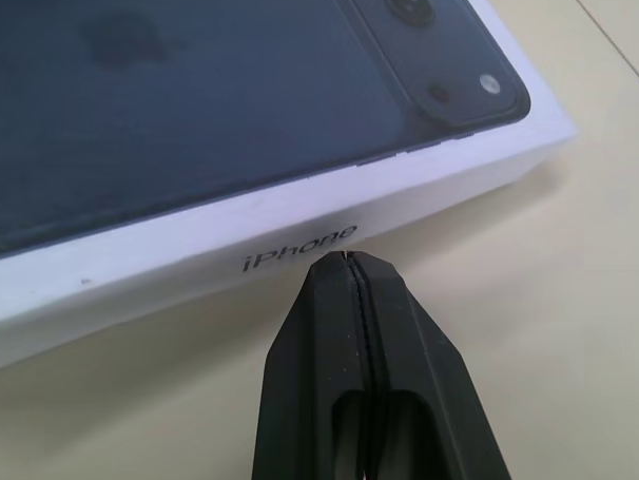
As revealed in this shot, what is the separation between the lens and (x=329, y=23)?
10.4 cm

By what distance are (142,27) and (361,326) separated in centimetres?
7.8

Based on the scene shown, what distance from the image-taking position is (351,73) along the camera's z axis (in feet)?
0.328

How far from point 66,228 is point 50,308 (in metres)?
0.014

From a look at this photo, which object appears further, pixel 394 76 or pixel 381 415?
pixel 394 76

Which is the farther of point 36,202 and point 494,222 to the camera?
point 494,222

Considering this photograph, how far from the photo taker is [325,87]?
0.096 m

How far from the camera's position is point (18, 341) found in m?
0.073

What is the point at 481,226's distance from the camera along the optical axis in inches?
5.08

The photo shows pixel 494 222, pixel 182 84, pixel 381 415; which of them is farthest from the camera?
pixel 494 222

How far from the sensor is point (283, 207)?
8.2 centimetres

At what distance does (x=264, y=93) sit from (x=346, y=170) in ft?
0.082

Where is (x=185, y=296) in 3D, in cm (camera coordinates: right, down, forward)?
(-2.9, 1.2, 8.8)

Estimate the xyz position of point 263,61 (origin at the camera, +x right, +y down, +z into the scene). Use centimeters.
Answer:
(-1.3, -4.1, 9.4)

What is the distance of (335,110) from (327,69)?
12 mm

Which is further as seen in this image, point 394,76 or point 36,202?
point 394,76

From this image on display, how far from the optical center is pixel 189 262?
0.075m

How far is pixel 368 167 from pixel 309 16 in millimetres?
43

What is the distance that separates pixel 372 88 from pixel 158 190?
5.6cm

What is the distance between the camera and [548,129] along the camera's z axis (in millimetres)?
118

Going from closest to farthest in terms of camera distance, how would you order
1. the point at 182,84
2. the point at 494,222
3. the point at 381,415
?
the point at 381,415
the point at 182,84
the point at 494,222

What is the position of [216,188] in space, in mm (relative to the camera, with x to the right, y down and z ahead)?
(-20, -10, 80)

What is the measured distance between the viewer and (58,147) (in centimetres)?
7.5
